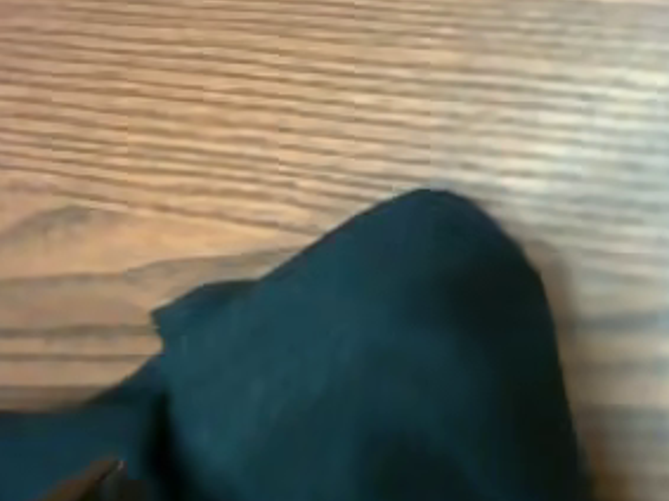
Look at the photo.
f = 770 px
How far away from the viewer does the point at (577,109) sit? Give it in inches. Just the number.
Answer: 7.6
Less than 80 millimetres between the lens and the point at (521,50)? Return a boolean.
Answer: False
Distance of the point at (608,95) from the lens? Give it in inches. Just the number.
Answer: 7.5
